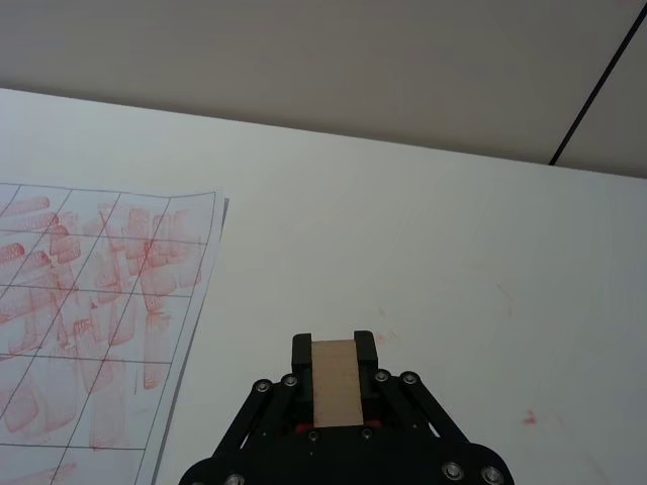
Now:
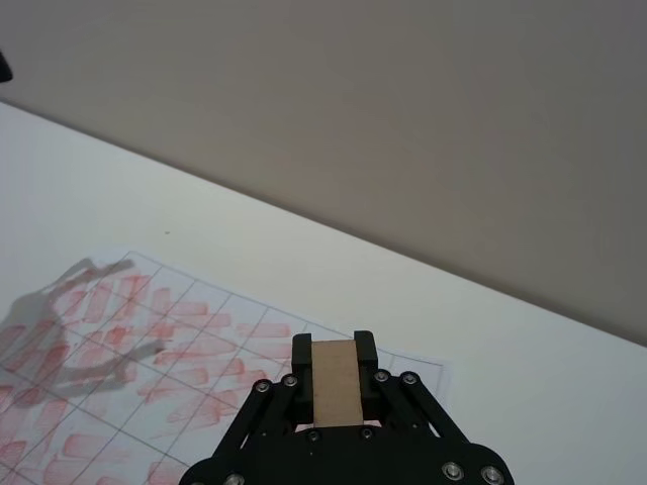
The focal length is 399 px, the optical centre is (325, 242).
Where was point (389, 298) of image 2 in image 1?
[165, 150]
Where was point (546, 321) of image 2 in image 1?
[323, 138]
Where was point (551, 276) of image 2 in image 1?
[319, 95]
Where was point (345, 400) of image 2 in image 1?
moved
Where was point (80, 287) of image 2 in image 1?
out of view
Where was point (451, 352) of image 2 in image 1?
[232, 181]
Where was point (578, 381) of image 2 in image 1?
[351, 176]
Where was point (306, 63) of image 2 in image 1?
out of view
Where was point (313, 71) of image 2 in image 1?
out of view
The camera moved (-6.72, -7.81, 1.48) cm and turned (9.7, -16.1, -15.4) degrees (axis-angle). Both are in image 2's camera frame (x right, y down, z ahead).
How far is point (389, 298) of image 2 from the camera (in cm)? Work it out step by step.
In image 1: (165, 150)
Lens distortion: small
Without the rotation = (165, 150) rotated by (-9.7, 16.1, 15.4) degrees = (305, 201)
Disparity in y = 201 - 298 = -97 px
Pixels from centre = 201 - 242 = -41 px
Depth = (focal length * move down - pixels from centre * move ahead) / disparity = (399 * (-7.81) - (-41) * 1.48) / (-97) = (-3116.19 - (-60.68)) / (-97) = -3055.51 / (-97) = 31.5 cm
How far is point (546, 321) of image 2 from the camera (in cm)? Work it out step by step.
In image 1: (323, 138)
Lens distortion: small
Without the rotation = (323, 138) rotated by (-9.7, 16.1, 15.4) degrees = (455, 223)
Disparity in y = 223 - 321 = -98 px
Pixels from centre = 223 - 242 = -19 px
Depth = (focal length * move down - pixels from centre * move ahead) / disparity = (399 * (-7.81) - (-19) * 1.48) / (-98) = (-3116.19 - (-28.12)) / (-98) = -3088.07 / (-98) = 31.5 cm
